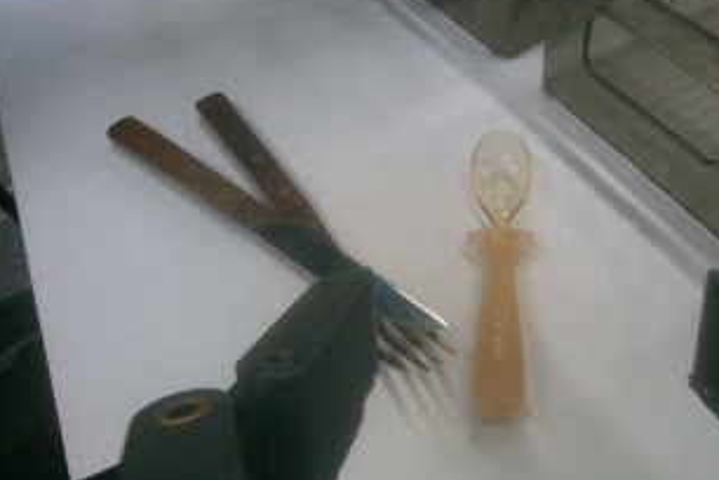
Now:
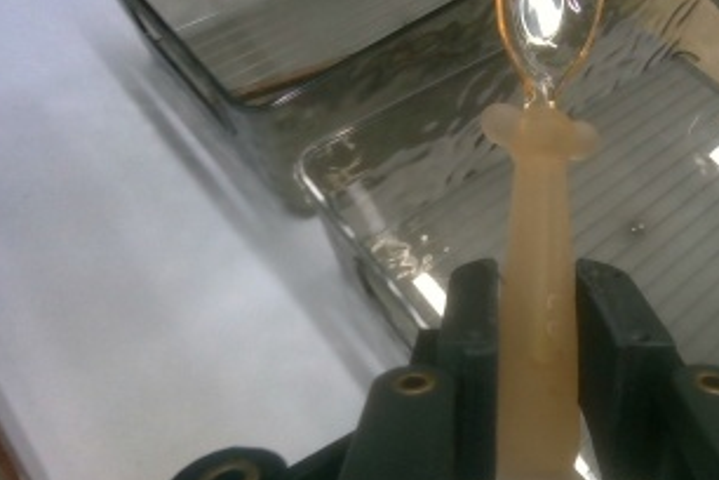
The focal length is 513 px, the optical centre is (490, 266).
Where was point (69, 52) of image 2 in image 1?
out of view
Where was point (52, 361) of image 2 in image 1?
[317, 138]
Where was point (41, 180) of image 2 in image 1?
[299, 34]
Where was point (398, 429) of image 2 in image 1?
on the gripper
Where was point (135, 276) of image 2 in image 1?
[374, 91]
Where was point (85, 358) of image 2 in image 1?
[341, 138]
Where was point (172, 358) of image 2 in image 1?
[409, 140]
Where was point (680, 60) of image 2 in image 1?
out of view
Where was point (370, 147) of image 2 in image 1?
out of view
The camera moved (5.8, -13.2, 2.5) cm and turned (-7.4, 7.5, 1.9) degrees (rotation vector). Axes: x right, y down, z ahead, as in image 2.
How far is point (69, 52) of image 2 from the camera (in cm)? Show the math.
Match in image 1: out of view, so can't triangulate
Estimated depth ≈ 28.1 cm
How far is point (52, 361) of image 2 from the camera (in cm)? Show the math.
Match in image 1: (317, 138)
Lens distortion: small
Without the rotation = (317, 138) rotated by (7.4, -7.5, -1.9) degrees = (223, 63)
Disparity in y = 63 − 361 = -298 px
Pixels from centre = 63 − 266 = -203 px
Depth = (focal length × move down − pixels from centre × move ahead) ÷ disparity = (513 × (-13.2) − (-203) × 2.5) ÷ (-298) = (-6771.6 − (-507.5)) ÷ (-298) = -6264.1 ÷ (-298) = 21.0 cm
